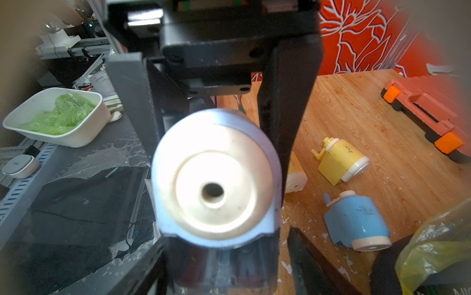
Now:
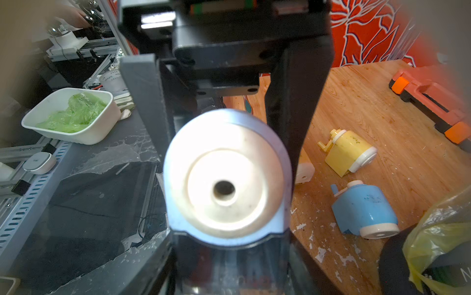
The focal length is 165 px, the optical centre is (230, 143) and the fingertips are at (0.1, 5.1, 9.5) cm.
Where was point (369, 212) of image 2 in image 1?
[361, 224]
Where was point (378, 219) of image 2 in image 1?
[370, 232]
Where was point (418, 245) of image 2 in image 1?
[410, 263]
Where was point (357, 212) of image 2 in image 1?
[349, 223]
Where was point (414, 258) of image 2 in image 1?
[407, 278]
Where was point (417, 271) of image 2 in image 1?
[409, 290]
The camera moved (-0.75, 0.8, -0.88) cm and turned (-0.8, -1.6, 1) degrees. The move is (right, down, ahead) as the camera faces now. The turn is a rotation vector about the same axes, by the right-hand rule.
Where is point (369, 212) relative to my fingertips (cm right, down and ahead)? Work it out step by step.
Match in image 1: (361, 224)
Lens distortion: small
With the camera's turn undone = (361, 224) rotated by (0.8, 1.6, -1) degrees = (369, 221)
Disparity in y = 221 − 212 = 9 px, too small to triangulate
Depth ≈ 24.8 cm
Right of the camera ≈ 21.0 cm
Down from the camera ≈ 9.6 cm
From the fingertips = (right, down, depth) − fingertips = (21.0, 9.6, 24.8) − (0.1, 5.1, 9.5) = (20.9, 4.5, 15.3) cm
Would the fingertips close on that exact spot? no
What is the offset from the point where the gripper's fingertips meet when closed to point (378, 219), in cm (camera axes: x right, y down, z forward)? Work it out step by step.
Match in image 1: (370, 232)
Lens distortion: small, but non-square pixels can throw off triangulation
Depth ≈ 24.0 cm
Right of the camera ≈ 21.6 cm
Down from the camera ≈ 10.3 cm
From the fingertips = (right, down, depth) − fingertips = (21.6, 10.3, 24.0) − (0.1, 5.1, 9.5) = (21.5, 5.2, 14.5) cm
Would the fingertips close on that exact spot? no
